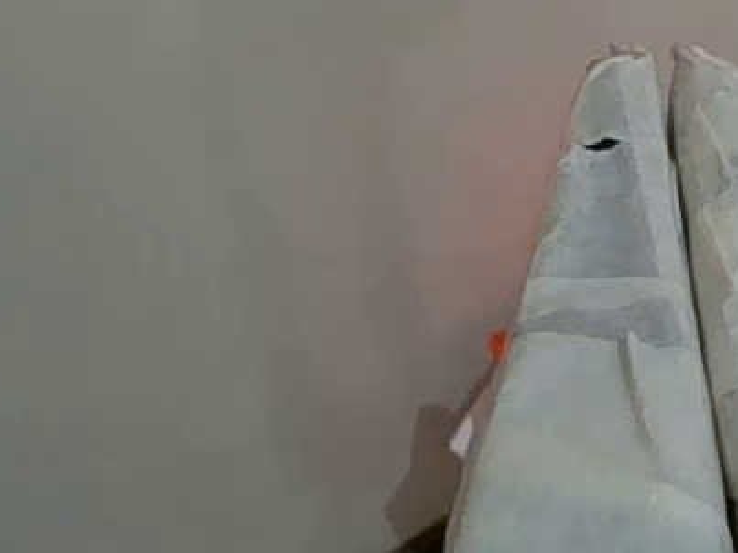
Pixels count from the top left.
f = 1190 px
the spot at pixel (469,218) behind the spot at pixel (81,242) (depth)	12.8 cm.
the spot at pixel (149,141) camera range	51.0 cm.
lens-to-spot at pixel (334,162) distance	57.4 cm.
